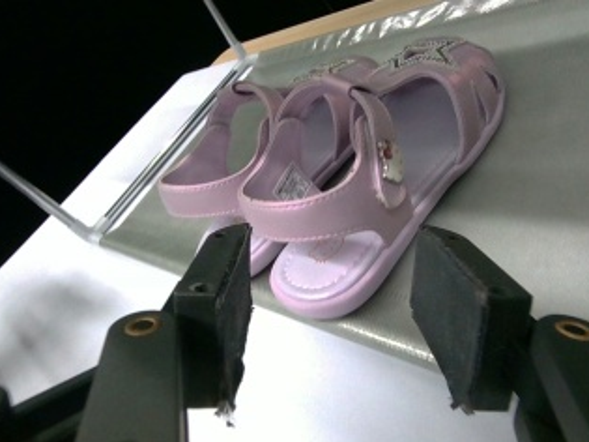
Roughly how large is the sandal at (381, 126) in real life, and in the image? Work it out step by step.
Physical span ≈ 15.3 cm
Endpoints: (271, 272), (450, 37)
Apparent span = √((450 − 271)² + (272 − 37)²) = 295 px
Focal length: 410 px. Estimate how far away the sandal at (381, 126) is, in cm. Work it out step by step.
Depth = focal length × physical span / apparent span = 410 × 15.3 / 295 = 21.3 cm
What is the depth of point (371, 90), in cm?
17.0
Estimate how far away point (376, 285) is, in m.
0.165
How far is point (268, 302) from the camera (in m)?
0.203
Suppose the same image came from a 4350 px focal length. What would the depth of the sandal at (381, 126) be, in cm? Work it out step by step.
Depth = focal length × physical span / apparent span = 4350 × 15.3 / 295 = 225.6 cm
